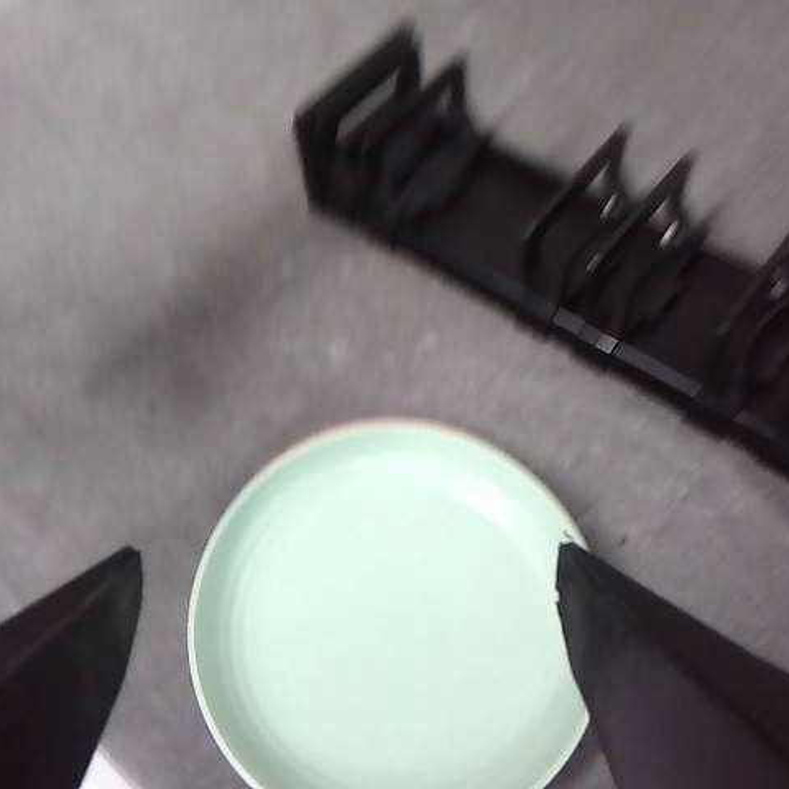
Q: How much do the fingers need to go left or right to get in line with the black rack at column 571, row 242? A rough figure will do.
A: Right by 15 centimeters.
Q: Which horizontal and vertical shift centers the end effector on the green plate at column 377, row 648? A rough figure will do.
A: Right by 1 centimeter, down by 19 centimeters.
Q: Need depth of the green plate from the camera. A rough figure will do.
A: Around 39 centimeters.
